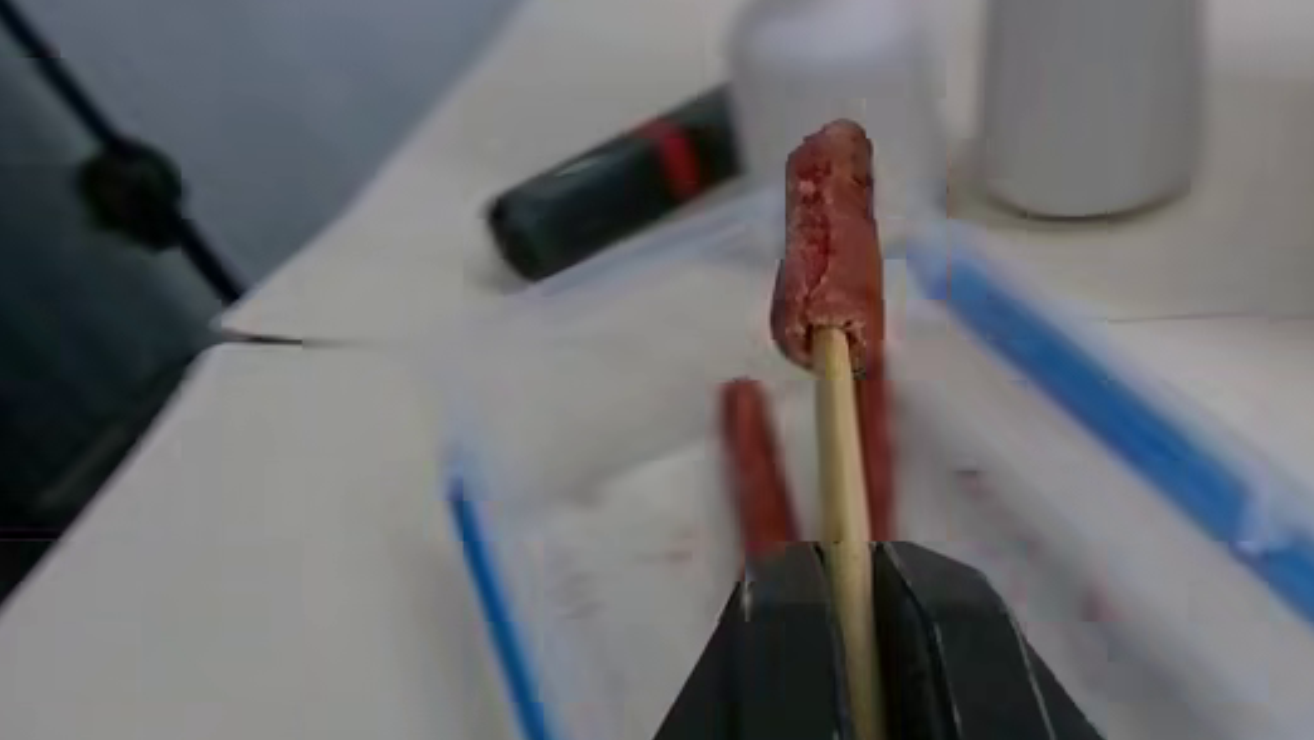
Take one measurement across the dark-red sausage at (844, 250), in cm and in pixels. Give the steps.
Actual span ≈ 1.5 cm
Opposite edges: (784, 250), (879, 250)
Span in the image = 879 - 784 = 95 px
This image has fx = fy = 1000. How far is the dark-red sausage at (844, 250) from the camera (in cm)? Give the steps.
Distance = focal length × actual span / span in the image = 1000 × 1.5 / 95 = 15.8 cm
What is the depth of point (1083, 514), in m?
0.254
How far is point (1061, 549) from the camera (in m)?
0.249
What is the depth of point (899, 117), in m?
0.329
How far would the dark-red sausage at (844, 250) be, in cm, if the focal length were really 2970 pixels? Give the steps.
Distance = focal length × actual span / span in the image = 2970 × 1.5 / 95 = 46.9 cm
